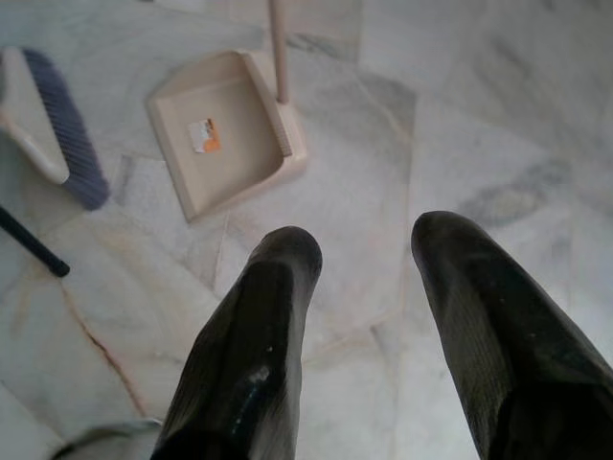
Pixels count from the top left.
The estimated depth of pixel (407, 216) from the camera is 723 mm.
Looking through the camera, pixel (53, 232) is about 664 mm away.
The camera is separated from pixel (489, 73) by 837 mm.
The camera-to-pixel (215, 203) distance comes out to 690 mm.
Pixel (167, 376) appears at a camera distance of 633 mm.
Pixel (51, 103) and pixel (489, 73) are 870 mm apart.
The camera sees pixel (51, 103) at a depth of 660 mm.
